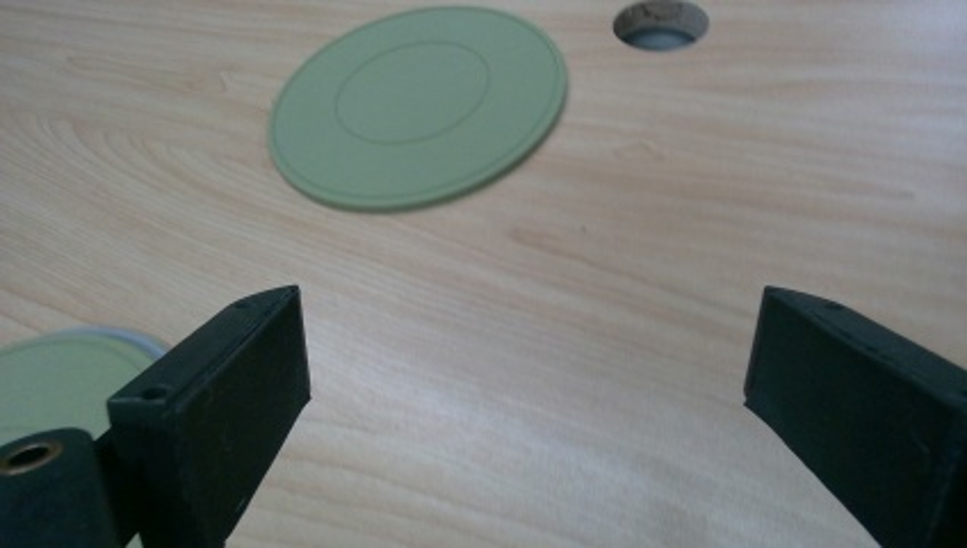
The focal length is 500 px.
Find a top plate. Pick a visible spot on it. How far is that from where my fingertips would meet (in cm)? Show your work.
Where the fingertips would meet: pixel (521, 302), depth ≈ 11.2 cm
Top plate: pixel (420, 103), depth ≈ 26.0 cm
Forward = object depth − fingertip depth = 26.0 − 11.2 = 14.8 cm
Right of the fingertips ≈ -4.1 cm
Down from the fingertips ≈ -9.6 cm
Straight-line distance = √(forward² + right² + down²) = √(14.8² + (-4.1)² + (-9.6)²) = 18.1 cm
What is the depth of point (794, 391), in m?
0.080
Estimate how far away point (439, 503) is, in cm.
15.6
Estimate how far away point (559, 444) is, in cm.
15.9
